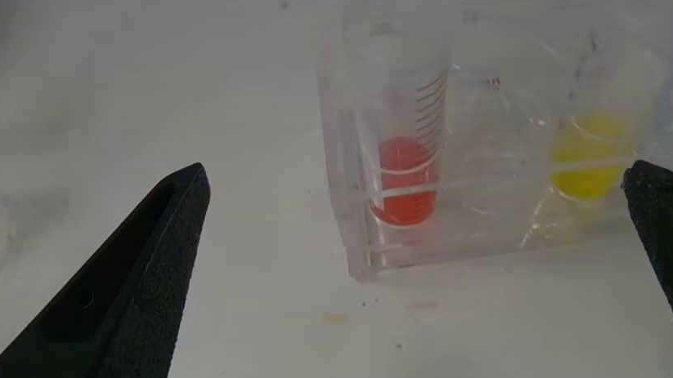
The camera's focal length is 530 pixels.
### Work out how far the spot at pixel (226, 1) is from the camera's viewpoint. Answer in meters.
Approximately 0.340 m

### which one is more distant the spot at pixel (30, 29) or the spot at pixel (99, 349)
The spot at pixel (30, 29)

### For this image, determine the depth of the spot at pixel (280, 195). Answer in meters.
Approximately 0.269 m

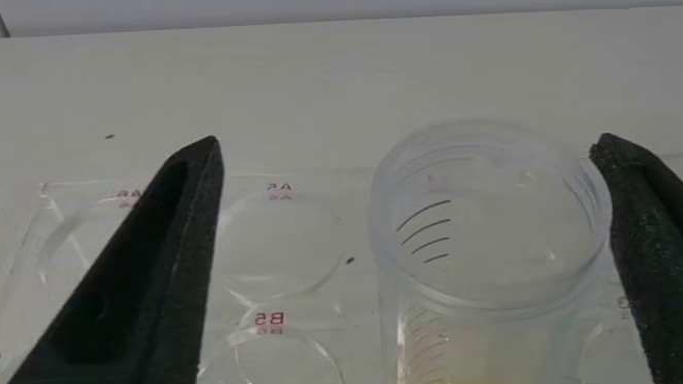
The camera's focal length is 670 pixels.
### Work out how far the spot at pixel (4, 80) is from the camera's viewpoint. Answer in meters.
Approximately 0.321 m

### which one is more distant the spot at pixel (80, 65) or the spot at pixel (350, 199)
The spot at pixel (80, 65)

### For this image, determine the depth of the spot at pixel (606, 77). Answer in meters.
Approximately 0.300 m

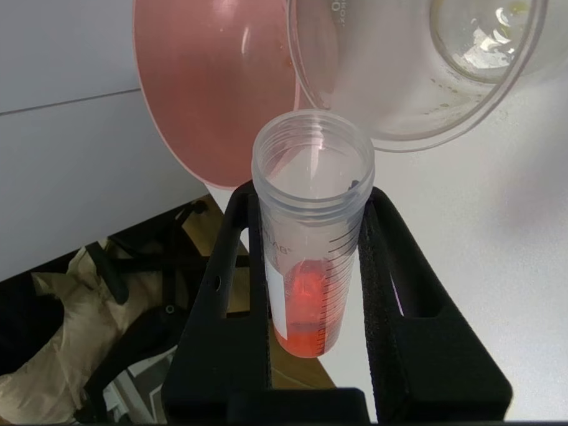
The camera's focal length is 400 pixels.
### Work out how far the spot at pixel (556, 44) is from the camera's viewpoint. Answer in meters.
Approximately 0.181 m

### which one is more distant the spot at pixel (555, 41) or the spot at pixel (358, 56)
The spot at pixel (358, 56)

### For this image, determine the depth of the spot at pixel (225, 362). Answer in meters.
Approximately 0.072 m

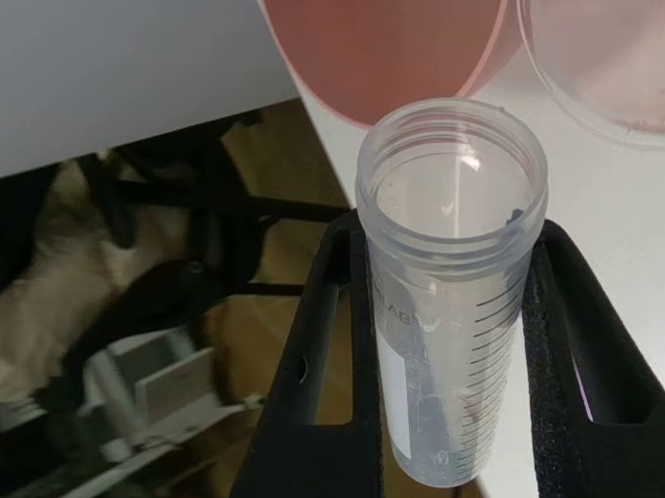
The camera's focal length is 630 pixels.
### Work out how far the spot at pixel (273, 311) is from the camera's viewpoint. Answer in meters.
Approximately 2.270 m

### which one is more distant the spot at pixel (150, 267) or the spot at pixel (307, 487)
The spot at pixel (150, 267)

### For this image, determine the depth of the spot at pixel (128, 471). Answer in meters.
Approximately 2.781 m

